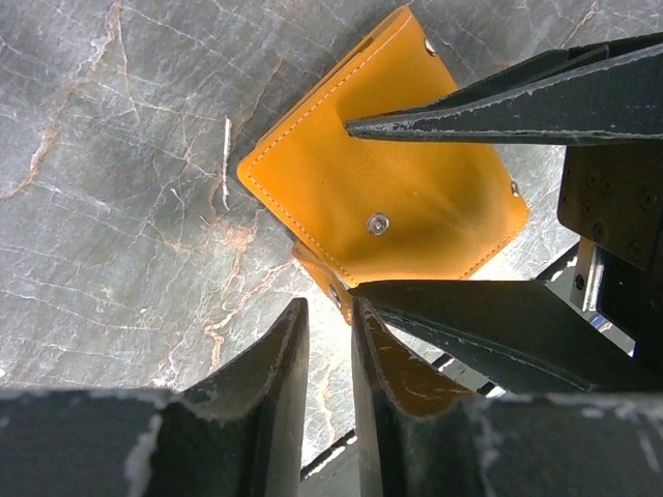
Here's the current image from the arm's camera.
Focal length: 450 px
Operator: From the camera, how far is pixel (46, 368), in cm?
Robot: Depth: 17.7 cm.
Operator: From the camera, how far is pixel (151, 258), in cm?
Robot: Depth: 17.0 cm.
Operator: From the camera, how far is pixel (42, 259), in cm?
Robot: Depth: 15.7 cm.
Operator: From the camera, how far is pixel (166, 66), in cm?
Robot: Depth: 14.1 cm.
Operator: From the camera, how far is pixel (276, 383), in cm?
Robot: Depth: 8.0 cm.
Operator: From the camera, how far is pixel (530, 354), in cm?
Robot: Depth: 12.8 cm.
